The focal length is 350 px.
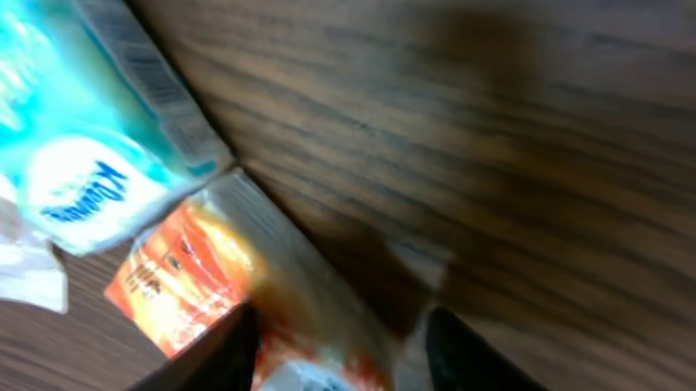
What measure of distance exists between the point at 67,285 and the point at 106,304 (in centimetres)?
2.0

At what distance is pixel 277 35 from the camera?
8.7 cm

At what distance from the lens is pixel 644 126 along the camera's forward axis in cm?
7.1

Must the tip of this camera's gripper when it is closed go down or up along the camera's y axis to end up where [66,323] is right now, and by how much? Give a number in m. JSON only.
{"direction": "down", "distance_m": 0.024}

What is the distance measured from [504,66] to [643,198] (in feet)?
0.137

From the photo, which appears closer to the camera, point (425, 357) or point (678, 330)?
point (678, 330)

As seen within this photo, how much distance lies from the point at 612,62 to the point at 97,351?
21.4cm

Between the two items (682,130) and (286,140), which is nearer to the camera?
(682,130)

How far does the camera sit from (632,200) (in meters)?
0.077

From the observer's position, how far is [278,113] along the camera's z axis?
0.308ft

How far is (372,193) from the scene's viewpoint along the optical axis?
3.69 inches

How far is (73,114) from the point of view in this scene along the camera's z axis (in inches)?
3.02

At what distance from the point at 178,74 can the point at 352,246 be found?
69 millimetres

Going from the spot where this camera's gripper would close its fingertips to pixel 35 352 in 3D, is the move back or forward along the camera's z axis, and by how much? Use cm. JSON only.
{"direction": "forward", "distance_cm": 8.2}

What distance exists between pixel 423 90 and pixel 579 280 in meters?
0.060

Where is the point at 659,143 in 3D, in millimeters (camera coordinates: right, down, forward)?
(65, -10, 72)

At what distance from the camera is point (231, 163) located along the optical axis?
0.100 m

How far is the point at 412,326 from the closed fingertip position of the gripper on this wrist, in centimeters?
2.3

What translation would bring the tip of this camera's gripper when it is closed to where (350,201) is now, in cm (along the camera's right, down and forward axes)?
(0.2, -3.3, 0.2)

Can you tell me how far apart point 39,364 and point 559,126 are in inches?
9.83

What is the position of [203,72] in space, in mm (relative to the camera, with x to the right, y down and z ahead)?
(-39, -33, 96)

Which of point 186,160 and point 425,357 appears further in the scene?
point 425,357

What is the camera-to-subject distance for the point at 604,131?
0.242 ft

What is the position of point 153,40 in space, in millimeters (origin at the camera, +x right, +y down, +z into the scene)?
(-53, -43, 98)

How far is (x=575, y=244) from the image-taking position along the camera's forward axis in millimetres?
83
